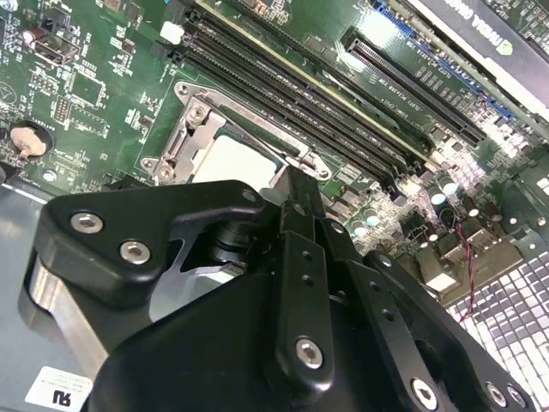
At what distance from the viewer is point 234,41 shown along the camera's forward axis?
0.163 metres

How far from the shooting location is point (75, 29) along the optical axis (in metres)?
0.168

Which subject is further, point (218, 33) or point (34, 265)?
point (218, 33)

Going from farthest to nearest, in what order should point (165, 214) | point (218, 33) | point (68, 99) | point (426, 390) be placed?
1. point (68, 99)
2. point (218, 33)
3. point (165, 214)
4. point (426, 390)

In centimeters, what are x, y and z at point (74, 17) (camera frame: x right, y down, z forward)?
(-9.8, -9.2, 16.5)

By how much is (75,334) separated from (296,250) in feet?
0.176

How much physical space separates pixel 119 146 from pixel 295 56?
0.392 feet

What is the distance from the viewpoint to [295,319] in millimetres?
69

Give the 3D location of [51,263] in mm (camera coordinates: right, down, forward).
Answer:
(-45, 12, 68)

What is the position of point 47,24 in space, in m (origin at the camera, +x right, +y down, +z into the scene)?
(-0.108, -0.086, 0.160)

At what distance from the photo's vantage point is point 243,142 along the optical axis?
0.196 meters

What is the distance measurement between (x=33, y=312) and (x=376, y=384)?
77mm

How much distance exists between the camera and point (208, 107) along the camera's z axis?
0.184 metres

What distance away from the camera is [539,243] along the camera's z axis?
0.194 m

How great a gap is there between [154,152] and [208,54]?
7.1cm

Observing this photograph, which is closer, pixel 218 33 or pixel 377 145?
pixel 218 33

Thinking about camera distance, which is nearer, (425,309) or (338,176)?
(425,309)

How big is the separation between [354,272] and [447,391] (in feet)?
0.117

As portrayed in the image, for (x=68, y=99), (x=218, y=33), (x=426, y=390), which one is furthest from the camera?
(x=68, y=99)

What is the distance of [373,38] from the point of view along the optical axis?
0.163 m

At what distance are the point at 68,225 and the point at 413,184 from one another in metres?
0.173

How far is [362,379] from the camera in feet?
0.231

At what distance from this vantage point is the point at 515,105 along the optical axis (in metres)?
0.107
